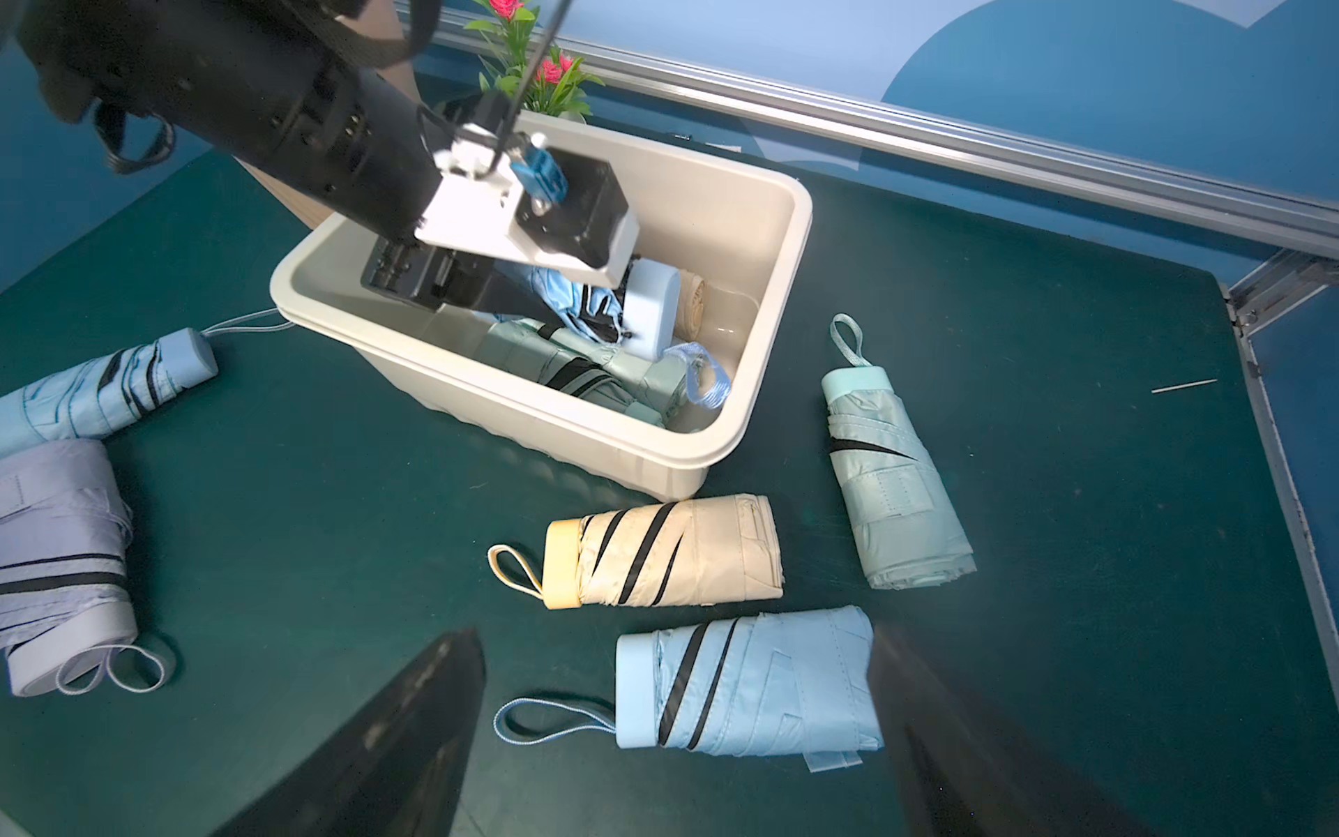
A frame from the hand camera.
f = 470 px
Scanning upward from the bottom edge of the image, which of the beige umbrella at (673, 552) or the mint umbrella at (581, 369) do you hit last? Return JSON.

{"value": "the mint umbrella"}

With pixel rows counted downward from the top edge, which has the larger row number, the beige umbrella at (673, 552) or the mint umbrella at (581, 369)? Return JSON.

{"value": "the beige umbrella"}

